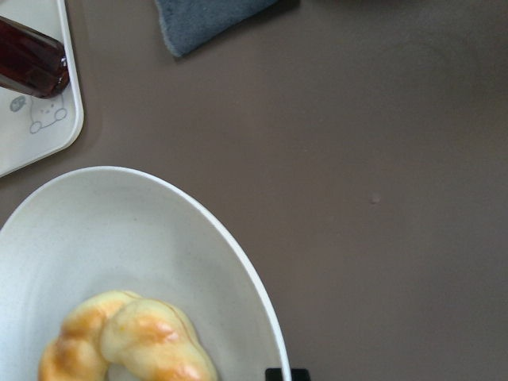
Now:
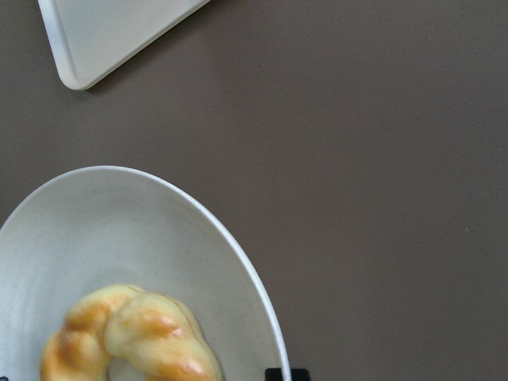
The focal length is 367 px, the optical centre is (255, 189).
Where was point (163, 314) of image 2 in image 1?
moved
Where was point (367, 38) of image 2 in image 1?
hidden
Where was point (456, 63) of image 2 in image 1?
hidden
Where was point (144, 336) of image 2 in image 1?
moved
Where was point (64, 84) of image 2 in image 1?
out of view
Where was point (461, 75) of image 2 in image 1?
hidden
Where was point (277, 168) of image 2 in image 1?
hidden
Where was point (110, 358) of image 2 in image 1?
moved
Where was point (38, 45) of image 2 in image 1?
out of view
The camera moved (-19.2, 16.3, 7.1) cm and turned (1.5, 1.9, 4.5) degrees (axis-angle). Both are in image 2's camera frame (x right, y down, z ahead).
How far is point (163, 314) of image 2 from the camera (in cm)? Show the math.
Match in image 1: it moved, so can't triangulate
Depth: about 18.0 cm
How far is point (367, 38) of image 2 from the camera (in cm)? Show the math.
Match in image 1: hidden, so can't triangulate
Depth: about 28.1 cm
